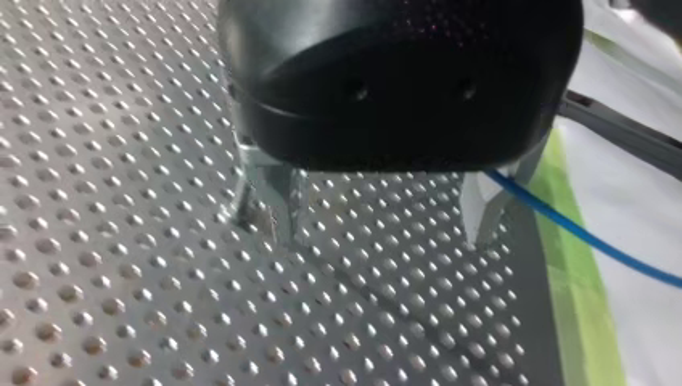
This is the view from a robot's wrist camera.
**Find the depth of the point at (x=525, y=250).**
Approximately 37.1 cm.

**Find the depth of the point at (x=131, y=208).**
Approximately 27.1 cm.

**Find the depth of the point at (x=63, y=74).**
Approximately 31.1 cm.

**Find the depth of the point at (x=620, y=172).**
Approximately 49.2 cm.

